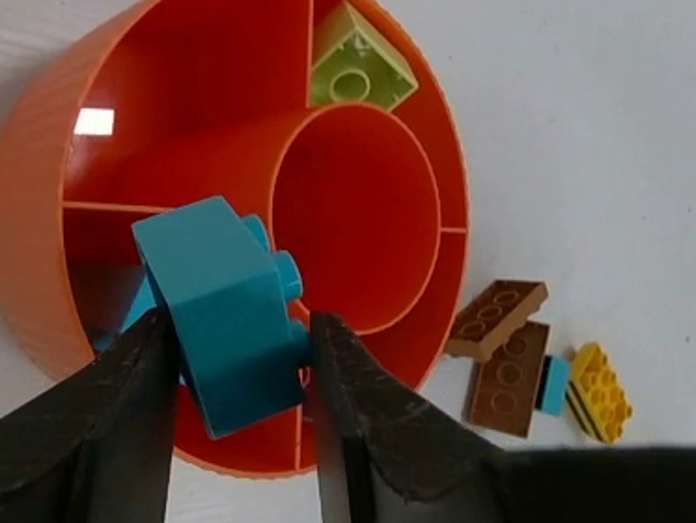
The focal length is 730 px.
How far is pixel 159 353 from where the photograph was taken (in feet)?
0.424

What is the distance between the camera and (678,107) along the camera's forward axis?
1.888 ft

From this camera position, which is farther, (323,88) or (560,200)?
(560,200)

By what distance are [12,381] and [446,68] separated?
10.61 inches

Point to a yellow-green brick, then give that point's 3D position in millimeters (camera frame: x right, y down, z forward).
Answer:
(359, 68), at (3, -60, 226)

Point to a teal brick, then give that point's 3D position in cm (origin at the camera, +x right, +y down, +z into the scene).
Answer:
(222, 312), at (-2.3, 0.9, 13.2)

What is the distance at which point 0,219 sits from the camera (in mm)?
203

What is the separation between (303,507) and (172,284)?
0.762 feet

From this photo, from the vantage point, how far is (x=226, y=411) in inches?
5.56

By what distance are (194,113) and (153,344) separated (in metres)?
0.149

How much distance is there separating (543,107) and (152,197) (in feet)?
1.005

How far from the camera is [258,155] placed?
0.609ft

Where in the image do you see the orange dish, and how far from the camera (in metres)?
(32, 187), 0.179 metres

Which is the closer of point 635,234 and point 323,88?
point 323,88

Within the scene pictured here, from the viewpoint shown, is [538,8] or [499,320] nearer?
[499,320]

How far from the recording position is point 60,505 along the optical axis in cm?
7.4

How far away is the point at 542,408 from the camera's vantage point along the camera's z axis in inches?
16.15

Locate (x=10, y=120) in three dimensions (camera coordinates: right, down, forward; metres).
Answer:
(-0.109, -0.046, 0.225)

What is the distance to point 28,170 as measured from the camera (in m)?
0.185

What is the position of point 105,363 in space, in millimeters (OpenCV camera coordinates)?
(-37, 16, 109)
